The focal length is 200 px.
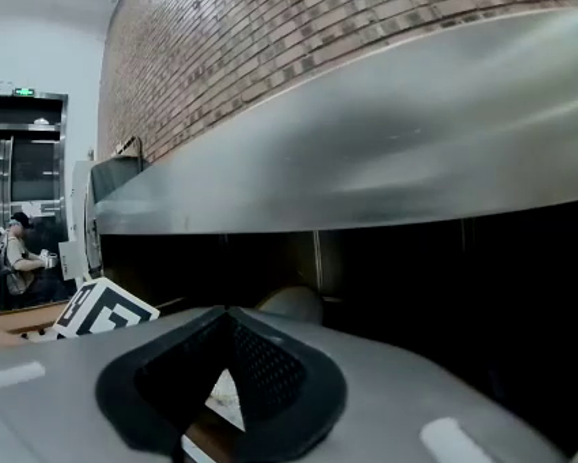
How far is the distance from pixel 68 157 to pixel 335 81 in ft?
12.379

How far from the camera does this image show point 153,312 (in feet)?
0.504

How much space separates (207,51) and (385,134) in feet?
3.847

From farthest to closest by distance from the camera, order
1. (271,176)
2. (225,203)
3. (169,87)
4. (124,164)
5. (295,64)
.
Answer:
(169,87) > (124,164) > (295,64) > (225,203) > (271,176)

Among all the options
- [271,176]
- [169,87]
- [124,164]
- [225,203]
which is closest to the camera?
[271,176]

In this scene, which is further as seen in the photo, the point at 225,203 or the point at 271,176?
the point at 225,203

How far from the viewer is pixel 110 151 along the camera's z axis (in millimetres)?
1715

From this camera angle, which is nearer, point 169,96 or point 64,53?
point 169,96

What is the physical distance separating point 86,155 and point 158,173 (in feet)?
11.889

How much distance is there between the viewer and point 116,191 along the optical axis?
0.847ft

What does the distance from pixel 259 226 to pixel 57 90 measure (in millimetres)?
4267

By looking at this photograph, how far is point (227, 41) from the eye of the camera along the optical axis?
689 millimetres

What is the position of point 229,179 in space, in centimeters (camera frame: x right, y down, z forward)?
(-3.9, -3.5, 13.0)

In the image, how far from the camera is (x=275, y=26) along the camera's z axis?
0.576 metres

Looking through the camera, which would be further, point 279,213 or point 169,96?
point 169,96

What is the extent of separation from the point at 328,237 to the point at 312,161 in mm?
473

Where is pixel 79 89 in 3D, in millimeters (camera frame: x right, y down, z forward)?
(-3275, -2318, 1738)

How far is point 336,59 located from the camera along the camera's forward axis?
524 mm

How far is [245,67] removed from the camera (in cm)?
67.7

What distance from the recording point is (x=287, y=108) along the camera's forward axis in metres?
0.102

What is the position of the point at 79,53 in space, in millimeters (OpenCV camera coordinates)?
(-3399, -3081, 1545)

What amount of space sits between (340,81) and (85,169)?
9.035ft

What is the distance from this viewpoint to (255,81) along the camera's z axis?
670mm
